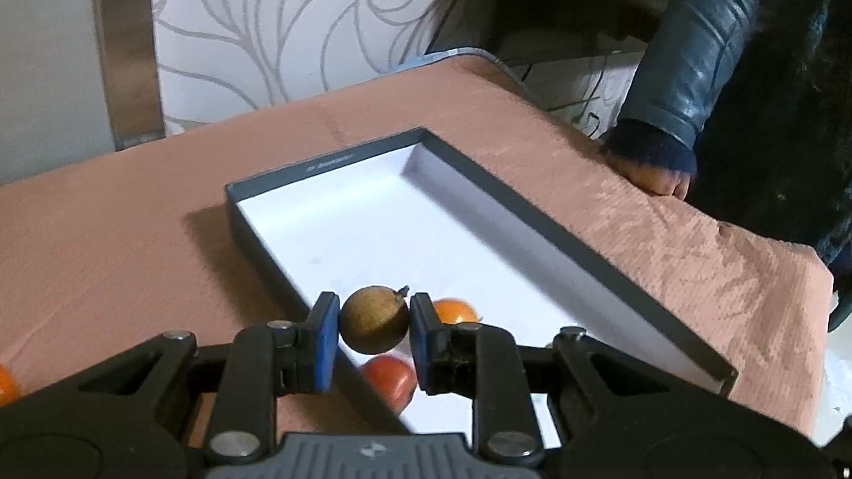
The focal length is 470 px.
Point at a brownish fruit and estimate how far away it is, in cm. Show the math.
Location: (374, 320)
Edges: (373, 286), (373, 354)
Size in the image = 354 - 286 = 68 px
Actual size: about 2.2 cm
Depth = focal length * actual size / size in the image = 470 * 2.2 / 68 = 15.2 cm
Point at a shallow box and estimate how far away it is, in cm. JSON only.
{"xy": [401, 210], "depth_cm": 35.9}
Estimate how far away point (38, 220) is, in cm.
30.1
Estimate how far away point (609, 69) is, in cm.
110.2
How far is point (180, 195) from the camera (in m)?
0.348
